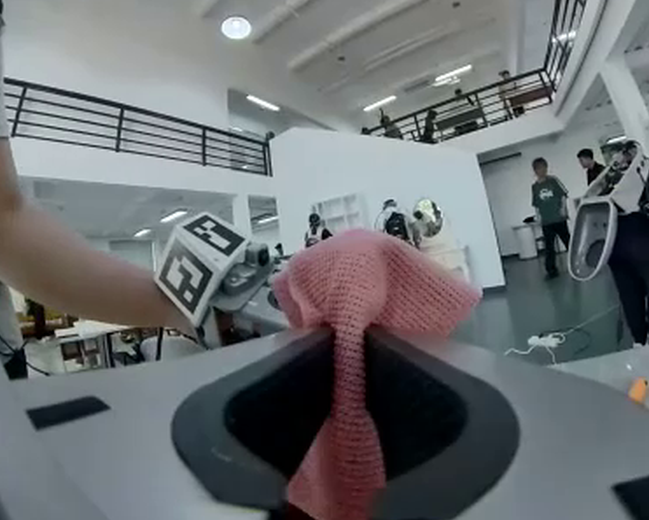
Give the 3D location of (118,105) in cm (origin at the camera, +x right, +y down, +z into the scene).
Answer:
(-332.3, -218.1, 313.7)

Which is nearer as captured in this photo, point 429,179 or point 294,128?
point 429,179

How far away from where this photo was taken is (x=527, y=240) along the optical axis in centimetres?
466.2

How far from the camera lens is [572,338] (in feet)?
5.182

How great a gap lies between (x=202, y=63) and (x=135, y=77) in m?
1.497

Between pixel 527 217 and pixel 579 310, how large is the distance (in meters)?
3.593

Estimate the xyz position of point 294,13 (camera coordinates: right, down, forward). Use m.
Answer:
(-0.799, -5.269, 4.174)

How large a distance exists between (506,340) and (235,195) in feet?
15.547

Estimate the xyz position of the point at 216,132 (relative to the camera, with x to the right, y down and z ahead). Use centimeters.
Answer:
(-215.4, -236.0, 453.0)

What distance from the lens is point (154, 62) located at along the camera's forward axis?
11.587 ft

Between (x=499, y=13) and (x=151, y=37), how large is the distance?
7.700m

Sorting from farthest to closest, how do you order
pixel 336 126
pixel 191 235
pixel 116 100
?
pixel 336 126 → pixel 116 100 → pixel 191 235

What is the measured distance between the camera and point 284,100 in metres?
6.015

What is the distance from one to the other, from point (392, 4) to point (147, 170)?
6.009 meters

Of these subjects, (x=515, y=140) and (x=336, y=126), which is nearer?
(x=515, y=140)

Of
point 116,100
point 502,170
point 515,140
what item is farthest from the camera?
point 502,170

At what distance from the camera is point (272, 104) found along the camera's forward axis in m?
5.768

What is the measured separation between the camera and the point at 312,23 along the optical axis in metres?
4.536

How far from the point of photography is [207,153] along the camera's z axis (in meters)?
4.556

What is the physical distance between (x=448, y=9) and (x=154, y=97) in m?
6.768

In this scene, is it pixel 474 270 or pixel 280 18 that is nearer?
pixel 474 270

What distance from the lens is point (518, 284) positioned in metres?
3.391

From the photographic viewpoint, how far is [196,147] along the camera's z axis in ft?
14.423
